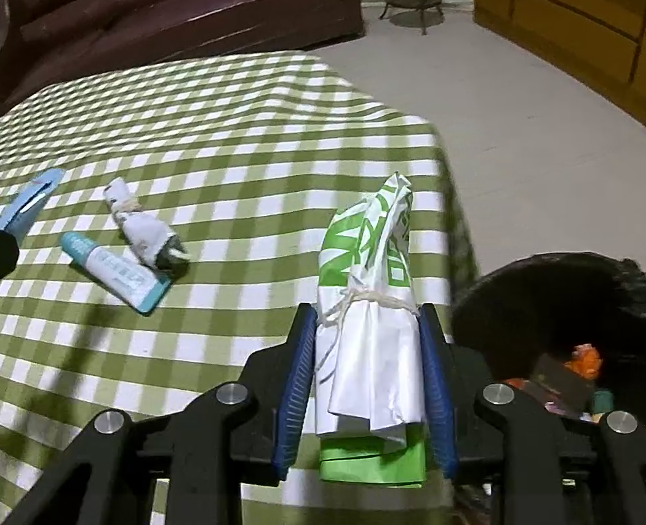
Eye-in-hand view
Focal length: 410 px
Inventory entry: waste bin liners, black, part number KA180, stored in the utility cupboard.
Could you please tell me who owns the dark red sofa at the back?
Sorry, the photo can't show that.
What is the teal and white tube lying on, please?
The green and white checked tablecloth.
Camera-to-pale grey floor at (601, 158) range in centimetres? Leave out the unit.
100.2
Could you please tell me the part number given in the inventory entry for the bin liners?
KA180
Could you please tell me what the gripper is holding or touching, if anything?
It is holding a white and green wrapped bundle tied with string.
